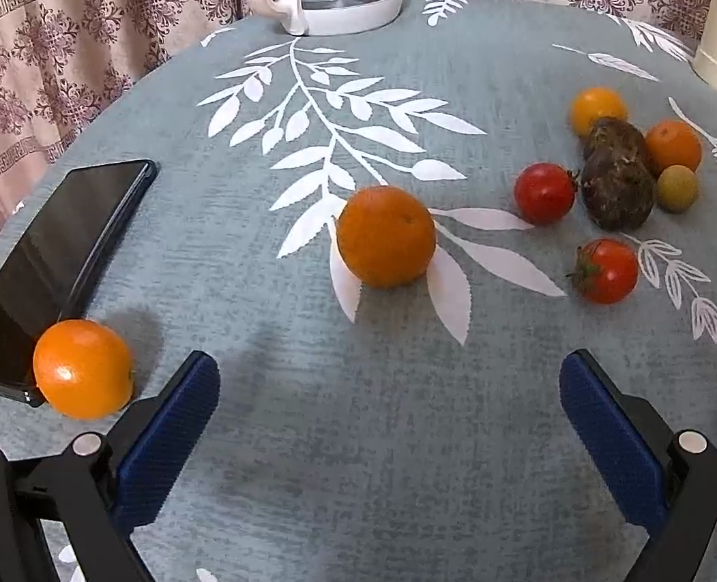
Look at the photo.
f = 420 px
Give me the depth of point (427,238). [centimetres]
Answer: 15.9 cm
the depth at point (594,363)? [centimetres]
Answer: 9.6 cm
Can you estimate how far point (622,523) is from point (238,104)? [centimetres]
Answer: 32.1 cm
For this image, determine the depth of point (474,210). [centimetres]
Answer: 19.5 cm
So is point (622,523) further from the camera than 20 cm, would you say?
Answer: nope
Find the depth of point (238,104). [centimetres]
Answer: 27.3 cm
